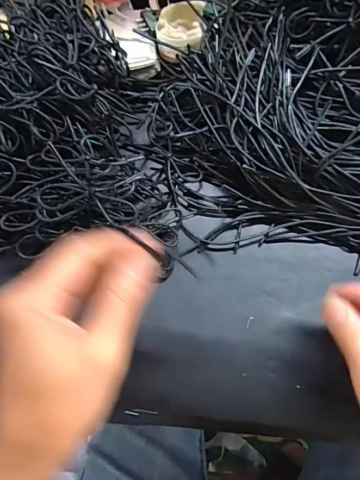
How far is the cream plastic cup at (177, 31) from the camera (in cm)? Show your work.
Opposite edges: (175, 2), (174, 62)
True size ≈ 5.8 cm
Size in pixels = √((175 - 174)² + (62 - 2)²) = 60 px
Focal length ≈ 350 px
Depth = focal length · true size / size in pixels = 350 · 5.8 / 60 = 33.8 cm
